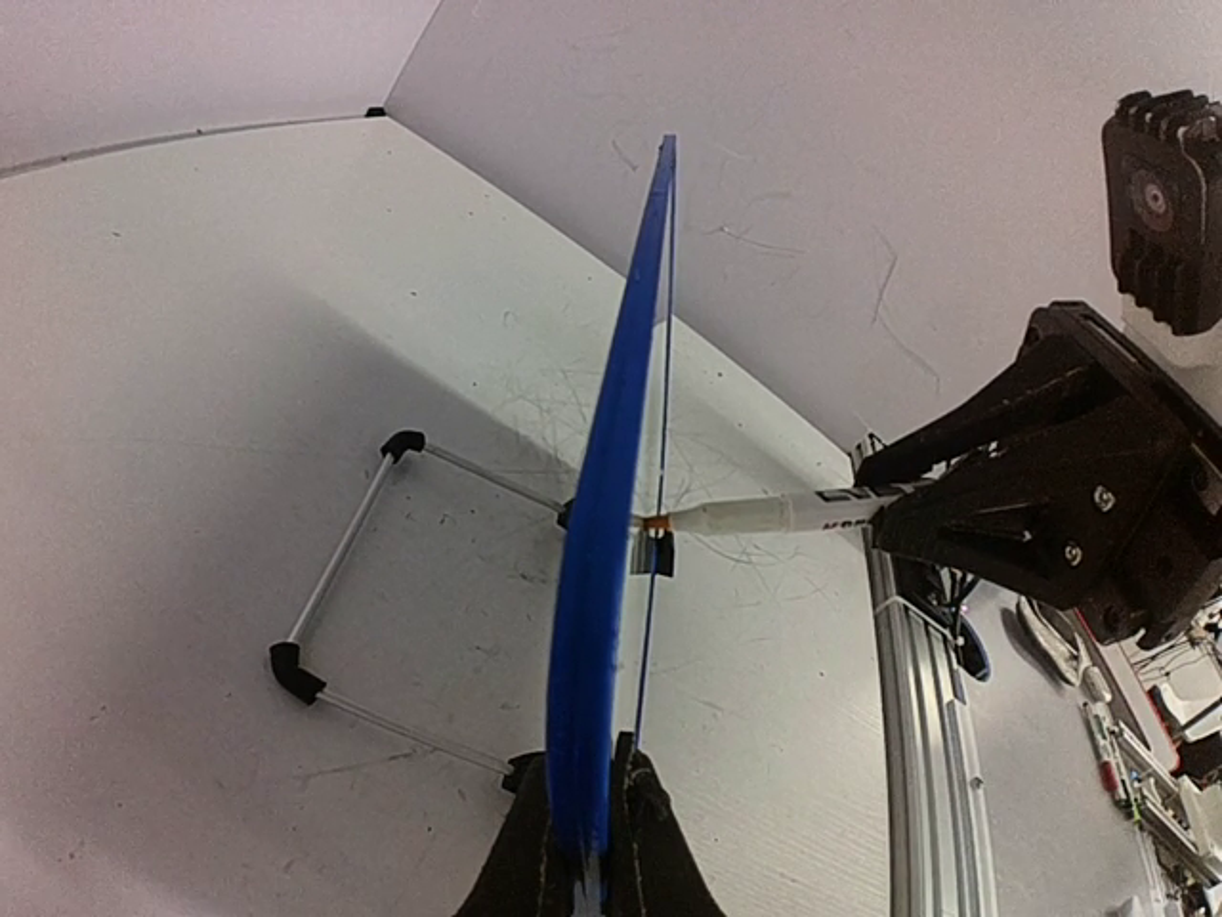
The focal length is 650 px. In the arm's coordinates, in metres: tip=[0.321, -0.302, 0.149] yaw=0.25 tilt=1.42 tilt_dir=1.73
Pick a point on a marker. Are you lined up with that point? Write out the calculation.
Marker: pixel (776, 512)
Going straight down, the gripper lands at: (366, 915)
Offset right in the picture ≈ 0.040 m
Offset up in the picture ≈ 0.069 m
Picture right, in the arm's axes = (cos(yaw), sin(yaw)) = (cos(0.25), sin(0.25)) = (0.969, 0.247)
Picture up, in the arm's axes = (-sin(yaw), cos(yaw)) = (-0.247, 0.969)
Move = offset right × picture right + offset up × picture up = 0.040 × (0.969, 0.247) + 0.069 × (-0.247, 0.969) = (0.022, 0.077) m
New position = tip + move = (0.321, -0.302) + (0.022, 0.077) = (0.343, -0.225) m
Length of the move = √(0.022² + 0.077²) = 0.080 m
Lined up (within 0.02 m)? 0.080 ≥ 0.02, so no
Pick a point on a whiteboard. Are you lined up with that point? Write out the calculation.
Whiteboard: pixel (608, 497)
Going straight down, the gripper lands at: (366, 915)
Offset right in the picture ≈ -0.027 m (measured in the arm's xy plane; from this camera angle, the point appears right of the landing spot)
Offset up in the picture ≈ 0.003 m
Picture right, in the arm's axes = (cos(yaw), sin(yaw)) = (cos(0.25), sin(0.25)) = (0.969, 0.247)
Picture up, in the arm's axes = (-sin(yaw), cos(yaw)) = (-0.247, 0.969)
Move = offset right × picture right + offset up × picture up = -0.027 × (0.969, 0.247) + 0.003 × (-0.247, 0.969) = (-0.027, -0.004) m
New position = tip + move = (0.321, -0.302) + (-0.027, -0.004) = (0.294, -0.306) m
Length of the move = √((-0.027)² + (-0.004)²) = 0.027 m
Lined up (within 0.02 m)? 0.027 ≥ 0.02, so no
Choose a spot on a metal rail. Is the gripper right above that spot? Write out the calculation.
Metal rail: pixel (919, 744)
Going straight down, the gripper lands at: (366, 915)
Offset right in the picture ≈ 0.351 m
Offset up in the picture ≈ 0.150 m
Picture right, in the arm's axes = (cos(yaw), sin(yaw)) = (cos(0.25), sin(0.25)) = (0.969, 0.247)
Picture up, in the arm's axes = (-sin(yaw), cos(yaw)) = (-0.247, 0.969)
Move = offset right × picture right + offset up × picture up = 0.351 × (0.969, 0.247) + 0.150 × (-0.247, 0.969) = (0.303, 0.232) m
New position = tip + move = (0.321, -0.302) + (0.303, 0.232) = (0.624, -0.070) m
Length of the move = √(0.303² + 0.232²) = 0.382 m
Lined up (within 0.02 m)? 0.382 ≥ 0.02, so no
